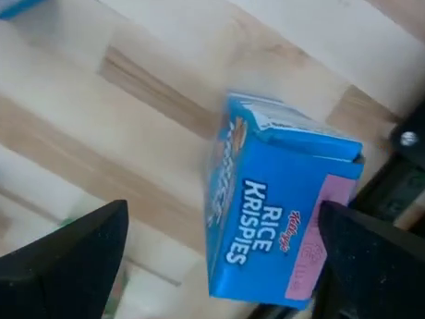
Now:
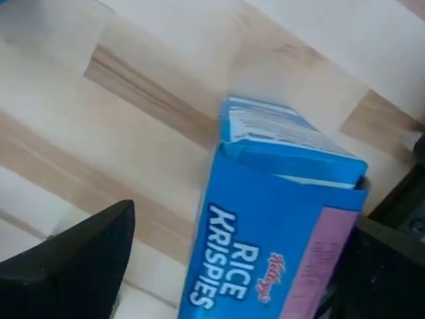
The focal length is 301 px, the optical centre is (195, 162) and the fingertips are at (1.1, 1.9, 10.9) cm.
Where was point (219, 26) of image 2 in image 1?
[217, 29]
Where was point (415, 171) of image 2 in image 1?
[392, 158]
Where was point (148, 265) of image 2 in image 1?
[155, 247]
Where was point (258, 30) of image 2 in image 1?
[251, 32]
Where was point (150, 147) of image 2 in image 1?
[155, 138]
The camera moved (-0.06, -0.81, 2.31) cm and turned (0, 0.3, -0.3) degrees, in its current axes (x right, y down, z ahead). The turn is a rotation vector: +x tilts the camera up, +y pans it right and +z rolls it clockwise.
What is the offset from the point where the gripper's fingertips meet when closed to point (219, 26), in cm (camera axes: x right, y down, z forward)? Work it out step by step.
Same point in image 1: (217, 29)
Lens distortion: small
With the camera's turn undone = (217, 29) rotated by (0, -0.3, 0.3) degrees = (216, 29)
Disparity in x = 216 - 219 = -3 px, too small to triangulate
Estimated depth ~ 17.5 cm
Right of the camera = (x - centre x) * depth / focal length = (219 - 195) * 17.5 / 301 = 1.4 cm
Down from the camera = (y - centre y) * depth / focal length = (26 - 162) * 17.5 / 301 = -7.9 cm
Offset = (right, down, depth) - fingertips = (1.4, -7.9, 17.5) - (1.1, 1.9, 10.9) = (0.3, -9.8, 6.6) cm
Would closing now pinch that exact spot? no
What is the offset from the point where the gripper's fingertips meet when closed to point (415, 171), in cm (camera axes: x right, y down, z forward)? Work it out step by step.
Same point in image 1: (392, 158)
Lens distortion: small
With the camera's turn undone = (392, 158) rotated by (0, -0.3, 0.3) degrees = (390, 159)
Disparity in x = 390 - 415 = -25 px
Pixels from centre = 390 - 195 = 195 px
Depth = (focal length * move right - pixels from centre * move ahead) / disparity = (301 * (-0.06) - 195 * 2.31) / (-25) = (-18.06 - 450.45) / (-25) = -468.51 / (-25) = 18.7 cm
Right of the camera = (x - centre x) * depth / focal length = (415 - 195) * 18.7 / 301 = 13.7 cm
Down from the camera = (y - centre y) * depth / focal length = (171 - 162) * 18.7 / 301 = 0.6 cm
Offset = (right, down, depth) - fingertips = (13.7, 0.6, 18.7) - (1.1, 1.9, 10.9) = (12.6, -1.3, 7.8) cm
Would closing now pinch that exact spot? no
